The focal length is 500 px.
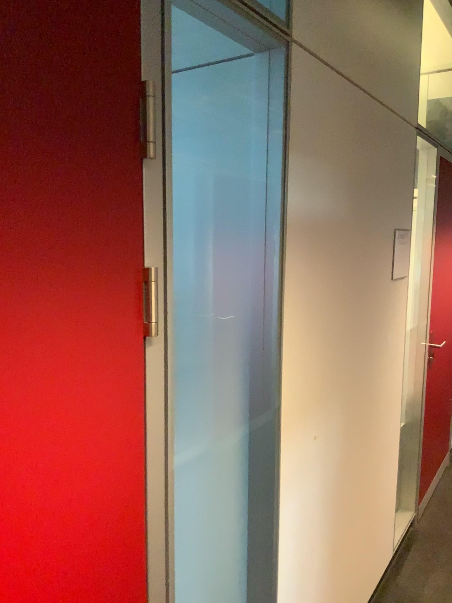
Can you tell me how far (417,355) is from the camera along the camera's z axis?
2844 millimetres

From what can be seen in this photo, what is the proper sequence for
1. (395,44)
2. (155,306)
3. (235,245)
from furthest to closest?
(395,44)
(235,245)
(155,306)

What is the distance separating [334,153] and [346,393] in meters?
0.84

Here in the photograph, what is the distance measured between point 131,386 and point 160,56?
57 cm

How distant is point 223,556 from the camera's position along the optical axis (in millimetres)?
1556

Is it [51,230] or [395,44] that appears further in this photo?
[395,44]

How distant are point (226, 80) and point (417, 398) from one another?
2.17 m

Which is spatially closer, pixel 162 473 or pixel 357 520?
pixel 162 473

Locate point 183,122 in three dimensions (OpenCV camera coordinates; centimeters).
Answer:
(-12, -51, 149)

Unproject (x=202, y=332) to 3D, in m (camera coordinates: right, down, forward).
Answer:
(-0.07, 0.11, 1.55)

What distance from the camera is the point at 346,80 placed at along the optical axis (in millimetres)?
1571

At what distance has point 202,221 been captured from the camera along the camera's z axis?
1493 mm

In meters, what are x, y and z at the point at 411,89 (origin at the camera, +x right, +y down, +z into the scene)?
(0.84, -0.92, 2.25)

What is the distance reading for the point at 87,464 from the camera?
2.60 ft

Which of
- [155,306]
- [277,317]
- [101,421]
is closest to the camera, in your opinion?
[101,421]

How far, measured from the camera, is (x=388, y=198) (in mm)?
2035

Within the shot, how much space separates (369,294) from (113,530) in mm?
1382

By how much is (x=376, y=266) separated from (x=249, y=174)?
87 centimetres

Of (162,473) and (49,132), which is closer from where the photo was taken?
(49,132)

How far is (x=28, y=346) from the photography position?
684mm

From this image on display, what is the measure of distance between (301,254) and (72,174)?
2.63 feet

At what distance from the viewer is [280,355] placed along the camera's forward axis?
1327mm

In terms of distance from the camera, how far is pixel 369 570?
2250 mm
